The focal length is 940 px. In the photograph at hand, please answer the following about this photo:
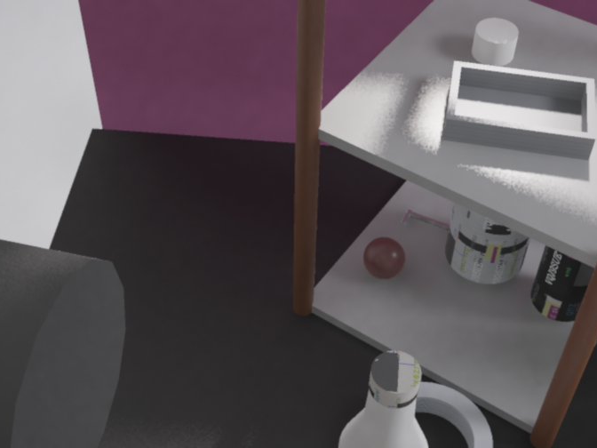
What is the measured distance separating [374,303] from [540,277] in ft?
0.495

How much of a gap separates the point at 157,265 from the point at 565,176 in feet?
1.348

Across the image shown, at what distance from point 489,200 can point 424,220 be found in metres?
0.280

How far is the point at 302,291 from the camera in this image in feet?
2.772

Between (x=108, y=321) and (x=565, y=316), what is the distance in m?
0.558

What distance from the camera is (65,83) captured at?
247.0 centimetres

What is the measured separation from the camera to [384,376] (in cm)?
55.6

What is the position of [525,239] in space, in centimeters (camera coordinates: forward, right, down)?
(84.7, 20.5, 1.4)

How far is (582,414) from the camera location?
805mm

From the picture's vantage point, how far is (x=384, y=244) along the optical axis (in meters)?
0.865

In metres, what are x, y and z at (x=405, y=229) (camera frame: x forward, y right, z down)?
(0.932, 0.106, 0.006)

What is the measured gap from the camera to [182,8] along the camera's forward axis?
0.986 meters

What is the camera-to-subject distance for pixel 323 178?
3.261ft

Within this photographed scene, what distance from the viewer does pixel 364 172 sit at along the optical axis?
39.37 inches

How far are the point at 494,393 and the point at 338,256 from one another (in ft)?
0.678

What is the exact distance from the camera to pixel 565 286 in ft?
2.682

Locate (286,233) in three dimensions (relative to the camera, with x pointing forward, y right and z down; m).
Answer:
(0.941, -0.012, 0.009)
